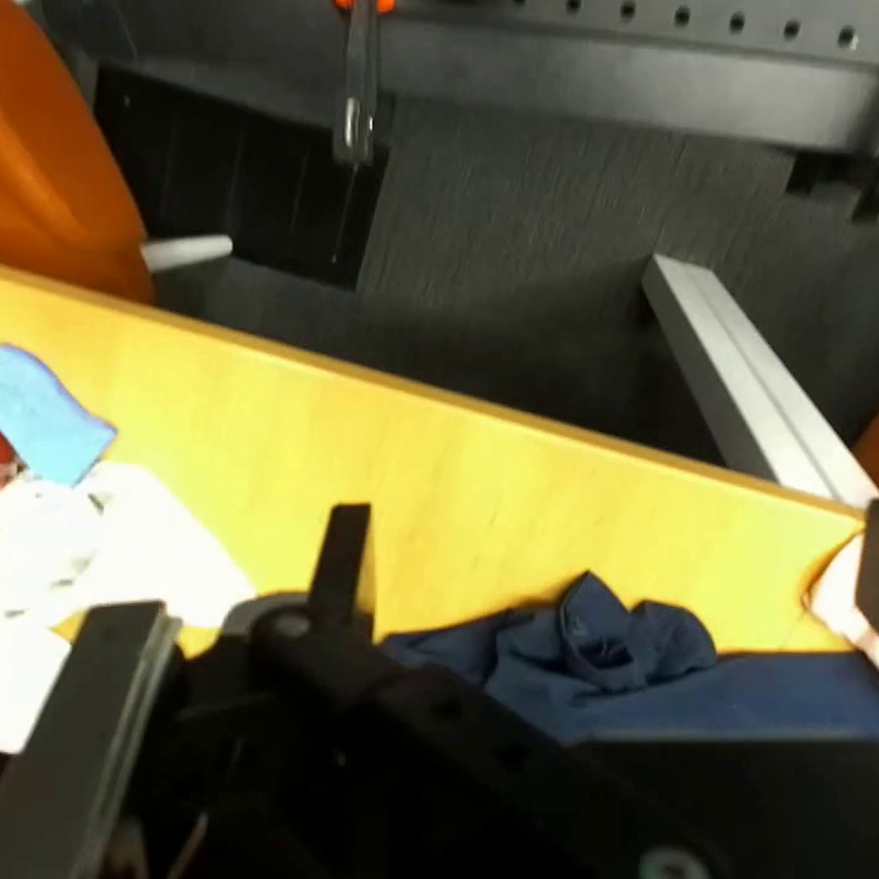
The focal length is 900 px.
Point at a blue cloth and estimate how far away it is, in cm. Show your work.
Pixel: (15, 394)
Edge pixels: (12, 446), (61, 386)
Size in the image = √((61 - 12)² + (446 - 386)²) = 77 px
Physical size ≈ 6.1 cm
Distance from the camera = focal length × physical size / size in the image = 900 × 6.1 / 77 = 71.3 cm
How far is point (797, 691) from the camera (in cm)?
78.8
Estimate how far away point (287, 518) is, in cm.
75.4
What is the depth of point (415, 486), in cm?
73.4
